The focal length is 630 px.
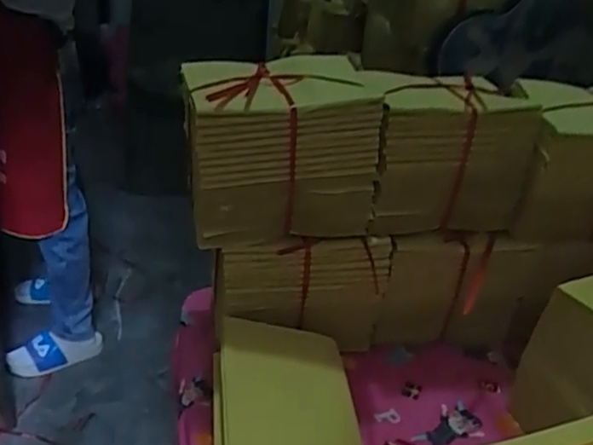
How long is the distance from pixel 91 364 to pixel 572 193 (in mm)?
1320

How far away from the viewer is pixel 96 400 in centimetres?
152.4

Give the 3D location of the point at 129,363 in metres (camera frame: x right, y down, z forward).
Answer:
(-0.426, 0.359, 1.603)

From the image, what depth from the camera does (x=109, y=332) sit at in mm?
1670

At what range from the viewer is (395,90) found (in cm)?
55.9

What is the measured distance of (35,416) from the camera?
1.445 m

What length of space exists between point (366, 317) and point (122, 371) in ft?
3.635

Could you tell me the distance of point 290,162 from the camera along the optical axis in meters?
0.526

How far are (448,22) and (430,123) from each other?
2.356ft

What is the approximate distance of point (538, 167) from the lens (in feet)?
1.982

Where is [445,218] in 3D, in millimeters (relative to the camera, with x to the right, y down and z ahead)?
(145, -4, 613)

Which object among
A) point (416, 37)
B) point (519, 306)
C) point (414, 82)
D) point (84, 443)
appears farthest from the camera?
point (84, 443)

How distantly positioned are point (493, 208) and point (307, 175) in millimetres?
203

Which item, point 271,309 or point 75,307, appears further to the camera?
point 75,307

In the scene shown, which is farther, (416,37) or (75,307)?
(75,307)

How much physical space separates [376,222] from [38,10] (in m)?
1.316

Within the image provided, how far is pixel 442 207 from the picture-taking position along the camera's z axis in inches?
23.84

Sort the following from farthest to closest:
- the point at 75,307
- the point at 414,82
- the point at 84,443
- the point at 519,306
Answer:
the point at 75,307 → the point at 84,443 → the point at 519,306 → the point at 414,82

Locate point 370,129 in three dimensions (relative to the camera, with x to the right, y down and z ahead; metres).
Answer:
(0.062, -0.079, 0.533)

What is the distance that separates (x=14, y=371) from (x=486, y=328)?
126.0 cm

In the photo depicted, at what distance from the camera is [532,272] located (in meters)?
0.645

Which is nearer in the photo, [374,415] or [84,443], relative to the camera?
[374,415]

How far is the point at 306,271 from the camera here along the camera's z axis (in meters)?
0.591
